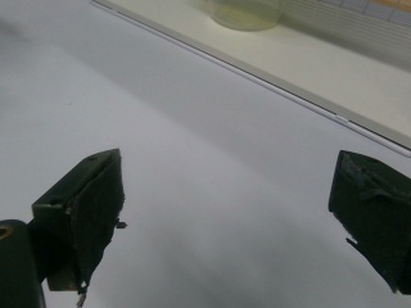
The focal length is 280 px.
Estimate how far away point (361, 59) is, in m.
0.25
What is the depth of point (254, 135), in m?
0.21
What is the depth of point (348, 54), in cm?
25.4
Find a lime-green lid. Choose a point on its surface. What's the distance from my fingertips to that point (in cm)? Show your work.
Where the fingertips would meet: at (220, 170), depth: about 11.2 cm
Lime-green lid: at (247, 14), depth: about 30.3 cm
Forward = object depth - fingertip depth = 30.3 - 11.2 = 19.1 cm
Right of the fingertips: about 4.4 cm
Down from the fingertips: about -15.8 cm
Straight-line distance = sqrt(forward^2 + right^2 + down^2) = sqrt(19.1^2 + 4.4^2 + (-15.8)^2) = 25.2 cm
